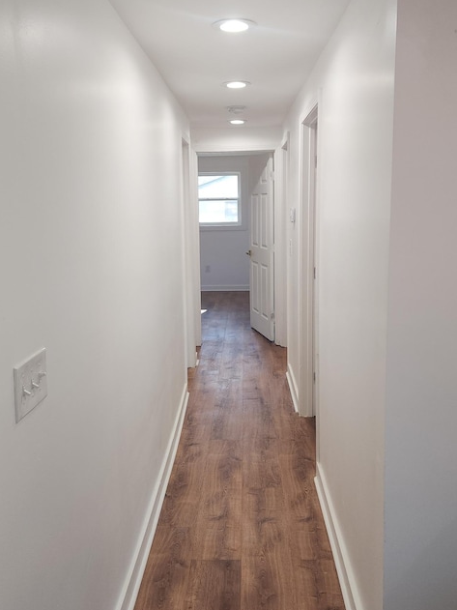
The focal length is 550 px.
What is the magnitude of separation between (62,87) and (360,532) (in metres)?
1.73

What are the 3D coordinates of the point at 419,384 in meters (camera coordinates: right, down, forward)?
(0.54, 0.22, 1.58)

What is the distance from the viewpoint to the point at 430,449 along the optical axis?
5.28 feet

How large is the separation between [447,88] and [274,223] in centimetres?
424

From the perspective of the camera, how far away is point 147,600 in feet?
7.18

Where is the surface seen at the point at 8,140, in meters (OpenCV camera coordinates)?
(-0.44, -0.33, 1.07)

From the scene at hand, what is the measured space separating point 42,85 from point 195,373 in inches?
155

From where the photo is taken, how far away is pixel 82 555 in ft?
5.14

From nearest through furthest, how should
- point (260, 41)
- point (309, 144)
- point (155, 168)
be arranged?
point (260, 41), point (155, 168), point (309, 144)

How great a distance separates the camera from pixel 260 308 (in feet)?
21.0

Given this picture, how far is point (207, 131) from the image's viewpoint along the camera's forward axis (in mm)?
5412

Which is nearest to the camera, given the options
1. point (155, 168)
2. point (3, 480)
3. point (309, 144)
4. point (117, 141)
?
point (3, 480)

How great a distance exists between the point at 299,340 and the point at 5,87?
10.5 ft

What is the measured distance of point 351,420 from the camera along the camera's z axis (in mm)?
2116

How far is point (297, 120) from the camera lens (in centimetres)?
382

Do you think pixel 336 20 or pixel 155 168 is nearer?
pixel 336 20

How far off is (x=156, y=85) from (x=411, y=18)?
5.82 ft

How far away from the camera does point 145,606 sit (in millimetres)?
2157

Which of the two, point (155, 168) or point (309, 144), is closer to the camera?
point (155, 168)

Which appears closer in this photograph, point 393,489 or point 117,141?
point 393,489

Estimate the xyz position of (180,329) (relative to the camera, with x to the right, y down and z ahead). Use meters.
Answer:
(-0.36, 0.18, 4.07)

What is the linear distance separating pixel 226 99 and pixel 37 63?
2850 millimetres

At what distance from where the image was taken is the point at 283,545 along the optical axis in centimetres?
253
